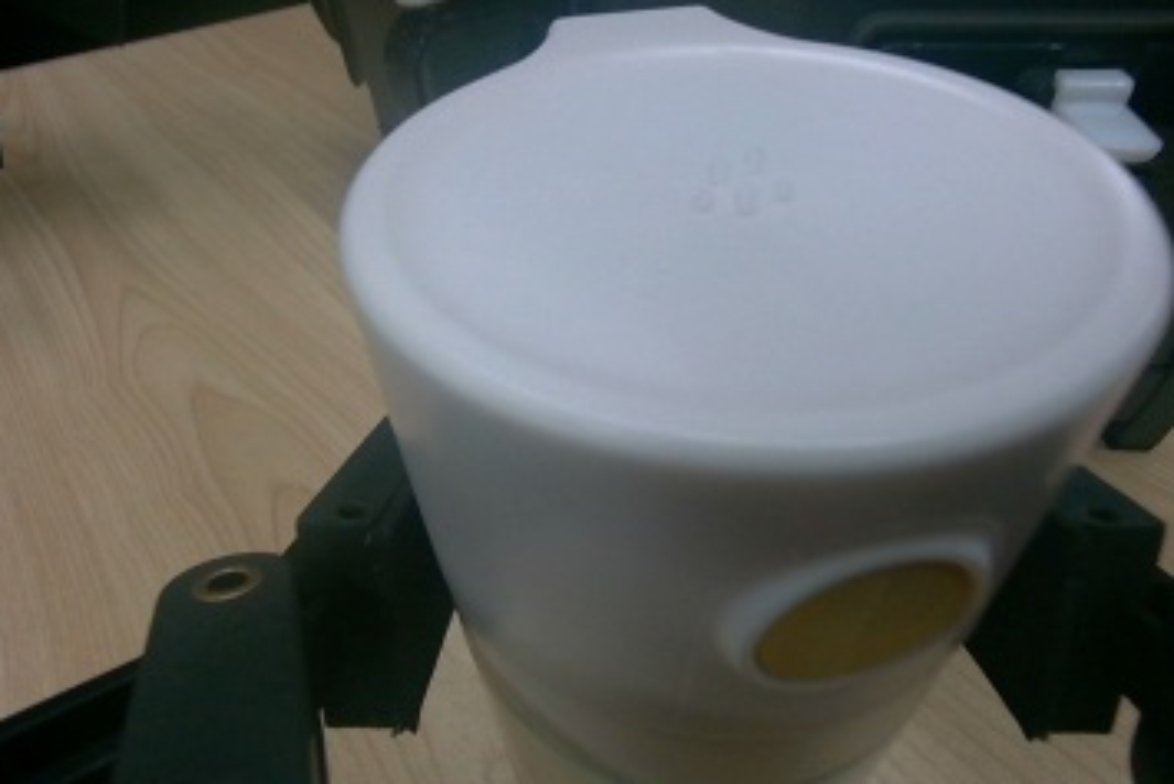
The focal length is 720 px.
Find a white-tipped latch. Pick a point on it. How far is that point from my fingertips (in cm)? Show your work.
Where the fingertips would meet: pixel (680, 442), depth ≈ 11.2 cm
White-tipped latch: pixel (1089, 90), depth ≈ 11.7 cm
Ahead = object depth - fingertip depth = 11.7 - 11.2 = 0.5 cm
Right of the fingertips ≈ 6.8 cm
Down from the fingertips ≈ -5.7 cm
Straight-line distance = sqrt(ahead^2 + right^2 + down^2) = sqrt(0.5^2 + 6.8^2 + (-5.7)^2) = 8.9 cm
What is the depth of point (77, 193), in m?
0.297
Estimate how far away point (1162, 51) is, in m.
0.118
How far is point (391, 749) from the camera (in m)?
0.142
